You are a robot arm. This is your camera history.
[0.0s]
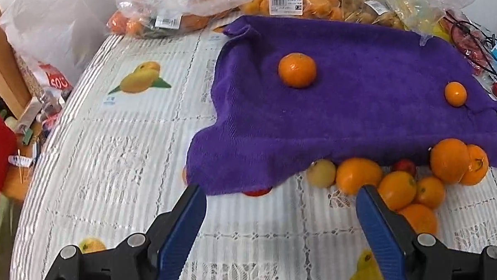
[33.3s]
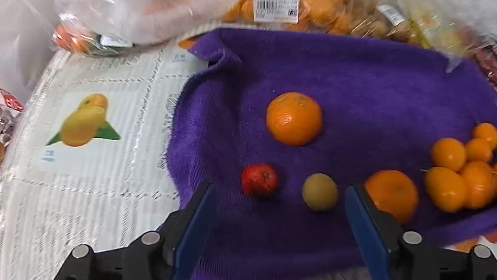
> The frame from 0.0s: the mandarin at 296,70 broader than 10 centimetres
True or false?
false
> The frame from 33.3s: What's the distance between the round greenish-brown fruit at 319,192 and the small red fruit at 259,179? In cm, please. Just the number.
4.0
